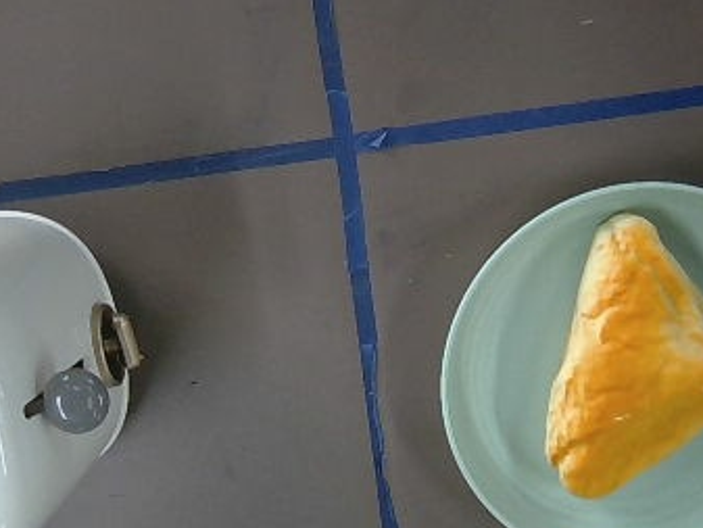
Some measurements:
Along the viewing direction, how far away is the spot at pixel (564, 447)? Give it in metres.
=> 0.468 m.
what depth is the spot at pixel (126, 140) at
Give it in metres.
=> 0.481 m.
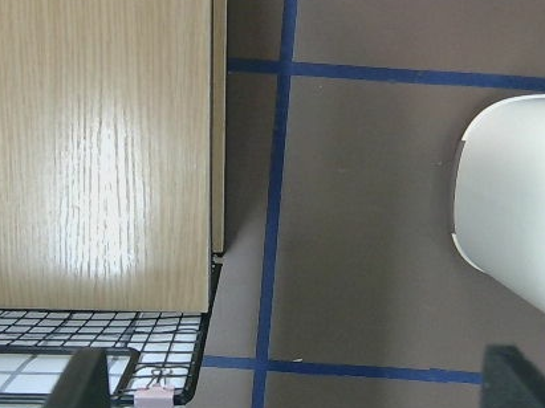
Along the viewing direction, how far away is the spot at pixel (390, 296)? Give it in metres.
=> 0.488 m.
what depth is the spot at pixel (454, 346) at
Give it in metres.
=> 0.493 m.
